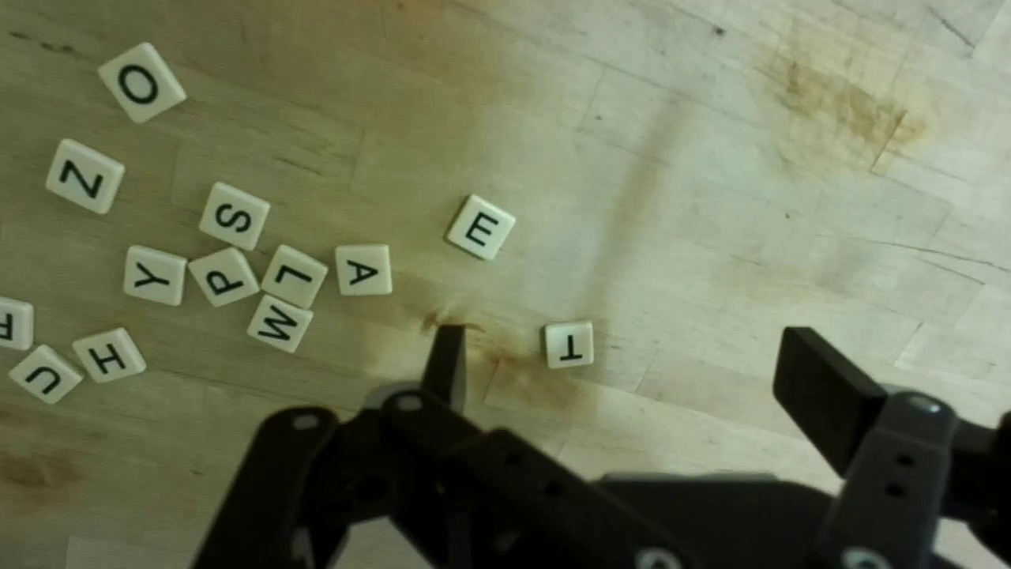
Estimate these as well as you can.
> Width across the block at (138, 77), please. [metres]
0.019 metres.
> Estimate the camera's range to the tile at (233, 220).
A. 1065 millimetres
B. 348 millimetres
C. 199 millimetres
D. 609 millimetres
C
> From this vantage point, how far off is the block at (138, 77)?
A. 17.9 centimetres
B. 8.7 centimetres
A
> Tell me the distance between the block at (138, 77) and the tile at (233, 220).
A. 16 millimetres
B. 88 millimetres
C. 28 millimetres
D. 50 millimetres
D
